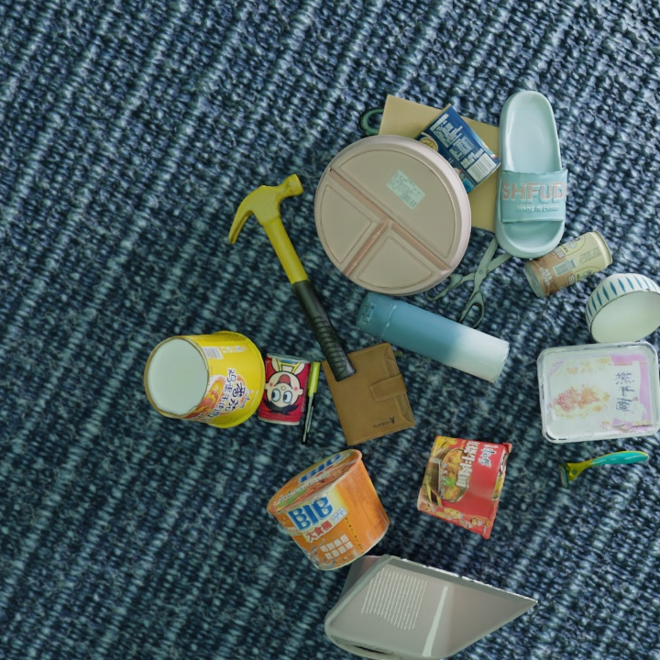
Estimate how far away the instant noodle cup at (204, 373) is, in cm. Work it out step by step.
Opposite edges: (143, 378), (265, 378)
Real span parallel to the image plane ≈ 16.6 cm
Span in pixels = 265 - 143 = 122 px
Focal length ≈ 840 px
Distance from the camera = focal length × real span / span in pixels = 840 × 16.6 / 122 = 114.3 cm
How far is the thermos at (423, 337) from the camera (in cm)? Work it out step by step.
Opposite edges: (359, 308), (504, 364)
Real span parallel to the image plane ≈ 22.3 cm
Span in pixels = √((504 - 359)² + (364 - 308)²) = 155 px
Distance from the camera = focal length × real span / span in pixels = 840 × 22.3 / 155 = 120.9 cm
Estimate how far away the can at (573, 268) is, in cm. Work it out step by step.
Opposite edges: (528, 282), (607, 245)
Real span parallel to the image plane ≈ 12.6 cm
Span in pixels = √((607 - 528)² + (282 - 245)²) = 87 px
Distance from the camera = focal length × real span / span in pixels = 840 × 12.6 / 87 = 121.7 cm
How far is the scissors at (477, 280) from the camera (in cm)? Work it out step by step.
Opposite edges: (509, 253), (456, 320)
Real span parallel to the image plane ≈ 12.4 cm
Span in pixels = √((509 - 456)² + (320 - 253)²) = 85 px
Distance from the camera = focal length × real span / span in pixels = 840 × 12.4 / 85 = 122.5 cm
